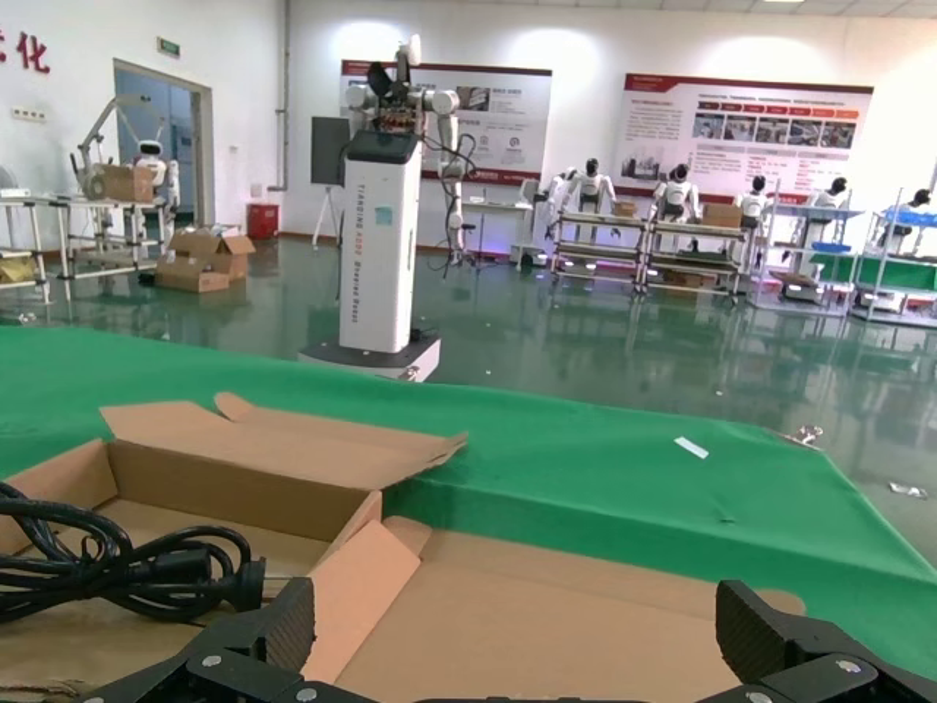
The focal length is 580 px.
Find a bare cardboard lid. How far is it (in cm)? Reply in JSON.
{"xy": [333, 460], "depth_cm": 52.5}
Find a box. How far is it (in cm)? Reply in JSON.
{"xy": [718, 216], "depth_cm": 579.7}
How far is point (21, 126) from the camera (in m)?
4.459
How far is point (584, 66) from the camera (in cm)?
596.0
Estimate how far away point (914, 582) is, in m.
0.445
